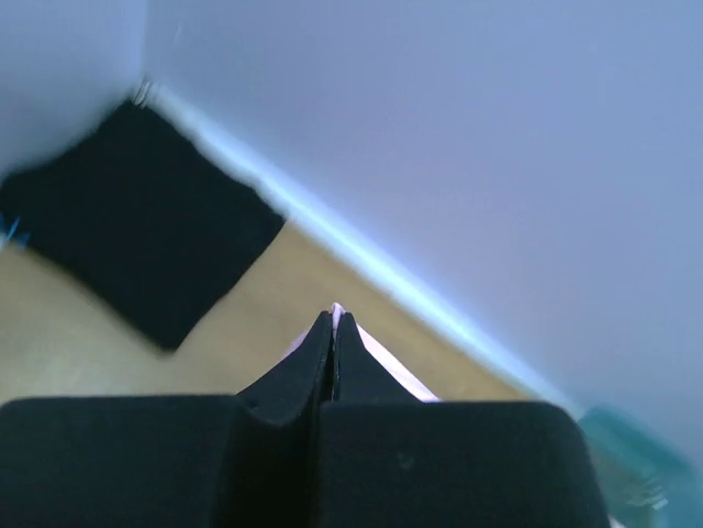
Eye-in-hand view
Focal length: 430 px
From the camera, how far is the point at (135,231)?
49.6 cm.
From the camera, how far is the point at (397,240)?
61.1 cm.
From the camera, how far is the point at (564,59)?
34.7 cm.
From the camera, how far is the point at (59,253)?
45.8 cm.
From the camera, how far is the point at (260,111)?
52.5 cm.
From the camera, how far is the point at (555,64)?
35.2 cm.
